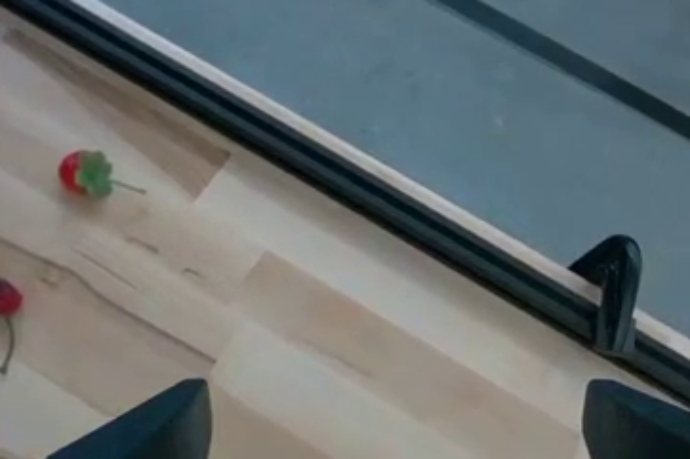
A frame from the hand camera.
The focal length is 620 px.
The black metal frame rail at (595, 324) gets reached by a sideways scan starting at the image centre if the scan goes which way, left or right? right
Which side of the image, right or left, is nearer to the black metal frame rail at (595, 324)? right
